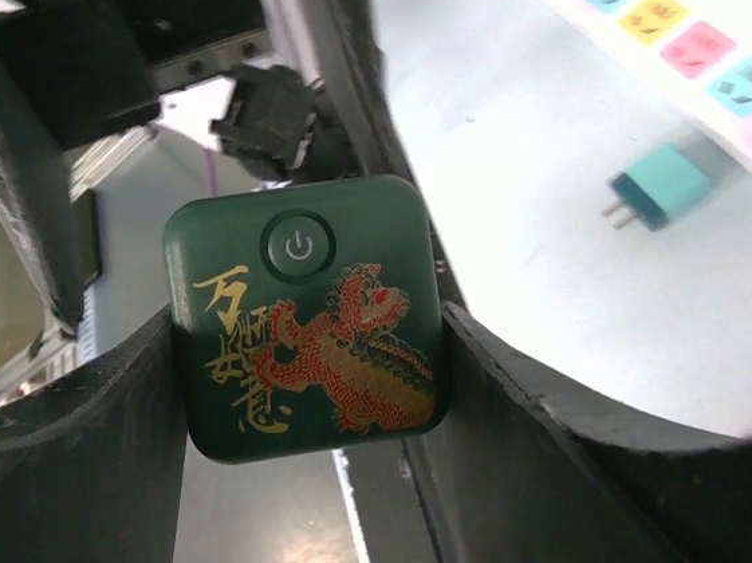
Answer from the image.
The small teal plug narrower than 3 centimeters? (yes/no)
No

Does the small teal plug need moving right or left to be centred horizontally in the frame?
Left

